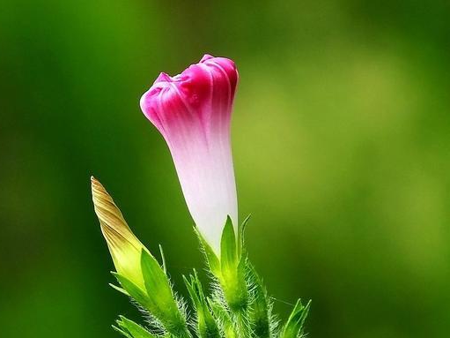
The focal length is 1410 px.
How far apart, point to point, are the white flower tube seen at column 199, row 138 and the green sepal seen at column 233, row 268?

0.026m or so.

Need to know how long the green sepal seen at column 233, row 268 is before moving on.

I'd guess 0.019m.

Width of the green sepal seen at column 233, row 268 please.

Around 0.005m across.

